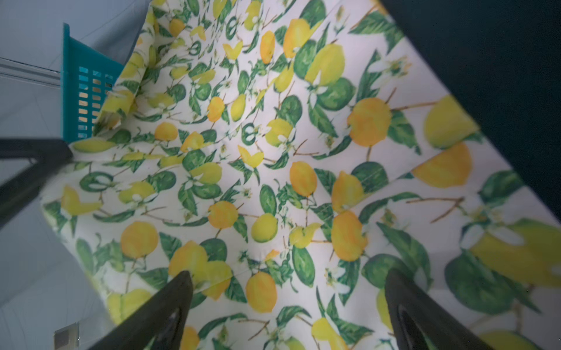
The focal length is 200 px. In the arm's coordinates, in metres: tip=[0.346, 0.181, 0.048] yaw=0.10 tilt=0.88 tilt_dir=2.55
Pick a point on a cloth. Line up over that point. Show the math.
Cloth: at (285, 164)
Spot straight below the gripper: (327, 258)
Error right in the picture ≈ -0.036 m
Error up in the picture ≈ 0.056 m
Picture right, in the arm's axes = (cos(yaw), sin(yaw)) = (cos(0.10), sin(0.10)) = (0.995, 0.100)
Picture up, in the arm's axes = (-sin(yaw), cos(yaw)) = (-0.100, 0.995)
Move = error right × picture right + error up × picture up = -0.036 × (0.995, 0.100) + 0.056 × (-0.100, 0.995) = (-0.041, 0.052) m
Target = tip + move = (0.346, 0.181) + (-0.041, 0.052) = (0.305, 0.233) m
Length of the move = √((-0.041)² + 0.052²) = 0.066 m
Lined up already (within 0.02 m)? 0.066 ≥ 0.02, so no
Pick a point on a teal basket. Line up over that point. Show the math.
Teal basket: at (90, 72)
Spot straight below the gripper: (327, 258)
Error right in the picture ≈ -0.323 m
Error up in the picture ≈ 0.188 m
Picture right, in the arm's axes = (cos(yaw), sin(yaw)) = (cos(0.10), sin(0.10)) = (0.995, 0.100)
Picture up, in the arm's axes = (-sin(yaw), cos(yaw)) = (-0.100, 0.995)
Move = error right × picture right + error up × picture up = -0.323 × (0.995, 0.100) + 0.188 × (-0.100, 0.995) = (-0.340, 0.155) m
Target = tip + move = (0.346, 0.181) + (-0.340, 0.155) = (0.006, 0.336) m
Length of the move = √((-0.340)² + 0.155²) = 0.374 m
Lined up already (within 0.02 m)? 0.374 ≥ 0.02, so no
